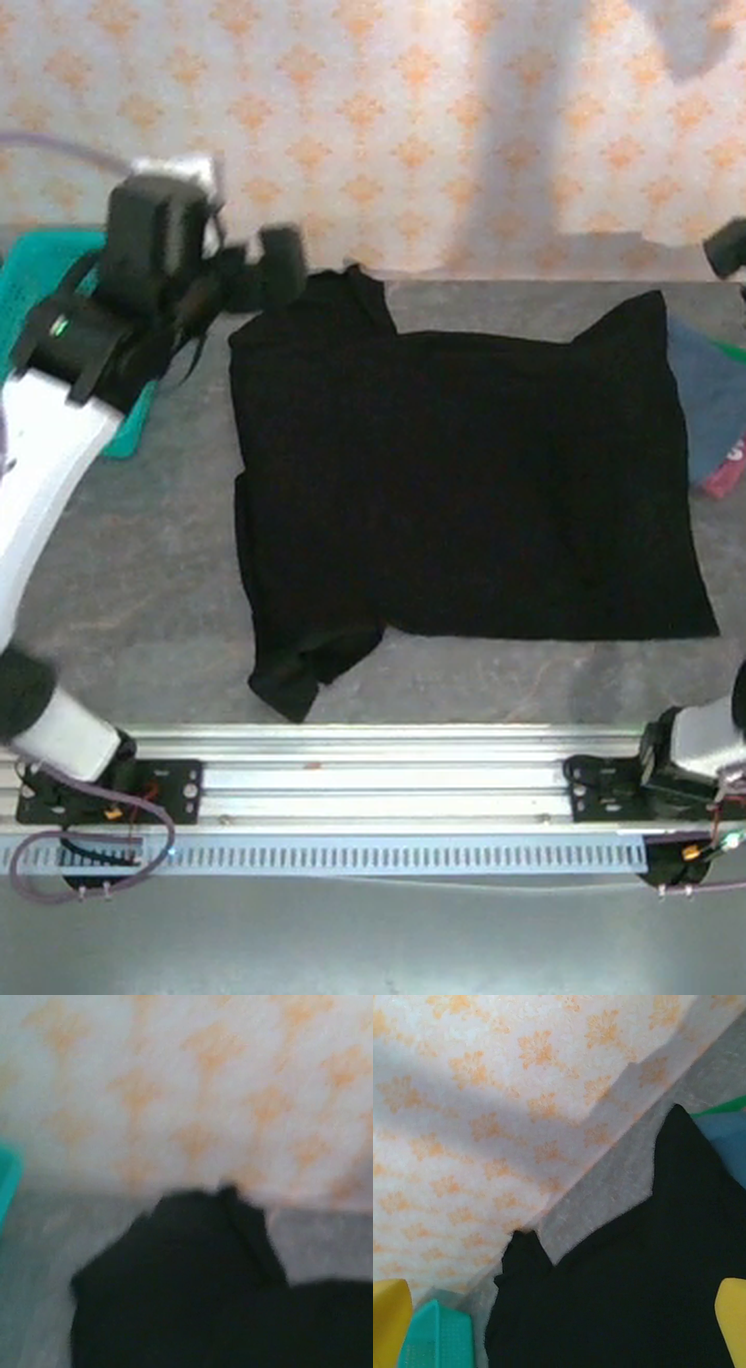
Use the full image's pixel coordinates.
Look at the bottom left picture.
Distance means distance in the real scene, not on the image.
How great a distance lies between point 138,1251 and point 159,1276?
0.04 metres

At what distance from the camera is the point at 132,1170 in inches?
23.39

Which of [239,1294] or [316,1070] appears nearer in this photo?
[316,1070]

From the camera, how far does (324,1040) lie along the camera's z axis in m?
0.45

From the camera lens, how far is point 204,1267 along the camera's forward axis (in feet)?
1.75

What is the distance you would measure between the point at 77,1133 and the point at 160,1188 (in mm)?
129

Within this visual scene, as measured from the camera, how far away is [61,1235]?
22.39 inches

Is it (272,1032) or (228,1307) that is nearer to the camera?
(272,1032)

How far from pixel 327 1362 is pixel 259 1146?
259mm

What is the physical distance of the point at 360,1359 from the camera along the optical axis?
478 mm

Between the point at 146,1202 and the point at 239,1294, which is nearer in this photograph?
the point at 239,1294

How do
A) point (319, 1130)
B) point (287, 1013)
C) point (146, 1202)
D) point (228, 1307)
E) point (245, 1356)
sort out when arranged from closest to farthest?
point (287, 1013) < point (245, 1356) < point (228, 1307) < point (319, 1130) < point (146, 1202)

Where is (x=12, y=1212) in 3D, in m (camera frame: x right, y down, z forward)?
(-0.202, 0.038, 0.582)

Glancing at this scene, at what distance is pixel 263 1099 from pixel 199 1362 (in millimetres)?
282

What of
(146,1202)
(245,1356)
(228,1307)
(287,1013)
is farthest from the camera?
(146,1202)

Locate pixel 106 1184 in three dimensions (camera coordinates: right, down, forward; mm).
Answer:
(-98, 5, 613)

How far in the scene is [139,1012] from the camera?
0.44 metres

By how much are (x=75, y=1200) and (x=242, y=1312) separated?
0.25m

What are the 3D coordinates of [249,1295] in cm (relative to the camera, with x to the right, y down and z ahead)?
(7.1, 12.9, 52.0)

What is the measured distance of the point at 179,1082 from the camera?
0.49 meters

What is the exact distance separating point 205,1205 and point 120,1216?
0.11m

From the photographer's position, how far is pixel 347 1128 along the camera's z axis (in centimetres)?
53.9

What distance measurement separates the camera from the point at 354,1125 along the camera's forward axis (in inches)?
21.09
